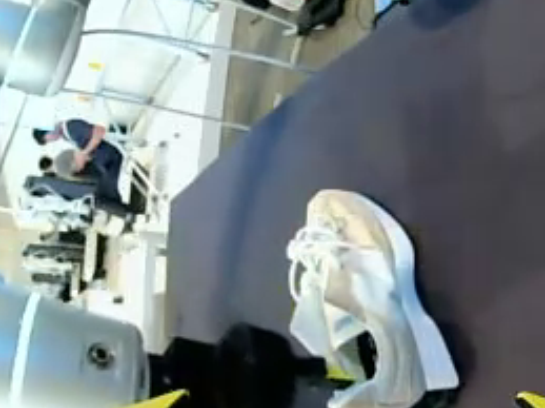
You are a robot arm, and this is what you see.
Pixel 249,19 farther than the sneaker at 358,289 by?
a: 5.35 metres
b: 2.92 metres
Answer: b
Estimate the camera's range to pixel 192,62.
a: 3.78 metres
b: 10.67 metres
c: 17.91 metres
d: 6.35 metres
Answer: a
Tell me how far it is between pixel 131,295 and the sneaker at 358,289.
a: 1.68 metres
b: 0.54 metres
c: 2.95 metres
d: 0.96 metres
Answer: a
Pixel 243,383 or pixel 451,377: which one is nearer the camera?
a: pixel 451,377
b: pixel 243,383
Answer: b
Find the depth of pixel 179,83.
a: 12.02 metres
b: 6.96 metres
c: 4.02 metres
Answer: c
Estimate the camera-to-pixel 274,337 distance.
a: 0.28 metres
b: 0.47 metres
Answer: a
